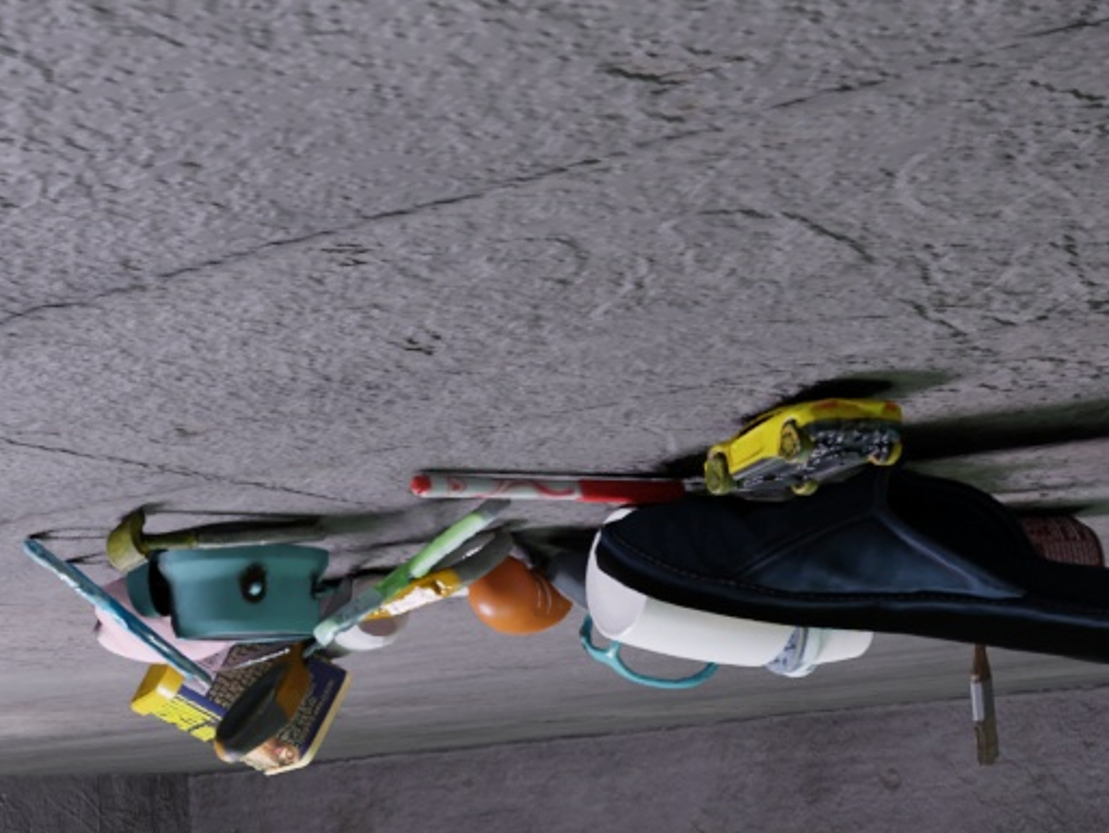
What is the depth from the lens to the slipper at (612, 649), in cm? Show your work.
Opposite edges: (546, 563), (698, 686)
Actual size parallel to the image plane: about 11.8 cm
Size in pixels = sqrt((698 - 546)^2 + (686 - 563)^2) = 196 px
Focal length: about 1980 px
Distance = focal length * actual size / size in pixels = 1980 * 11.8 / 196 = 119.2 cm
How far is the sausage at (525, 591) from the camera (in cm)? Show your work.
Opposite edges: (488, 571), (546, 631)
Actual size parallel to the image plane: about 4.8 cm
Size in pixels = sqrt((546 - 488)^2 + (631 - 571)^2) = 83 px
Distance = focal length * actual size / size in pixels = 1980 * 4.8 / 83 = 114.5 cm
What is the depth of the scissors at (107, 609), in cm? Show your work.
Opposite edges: (23, 541), (206, 683)
Actual size parallel to the image plane: about 12.2 cm
Size in pixels = sqrt((206 - 23)^2 + (683 - 541)^2) = 232 px
Distance = focal length * actual size / size in pixels = 1980 * 12.2 / 232 = 104.1 cm
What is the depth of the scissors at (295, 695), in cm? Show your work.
Opposite edges: (485, 503), (232, 762)
Actual size parallel to the image plane: about 19.8 cm
Size in pixels = sqrt((485 - 232)^2 + (762 - 503)^2) = 362 px
Distance = focal length * actual size / size in pixels = 1980 * 19.8 / 362 = 108.3 cm
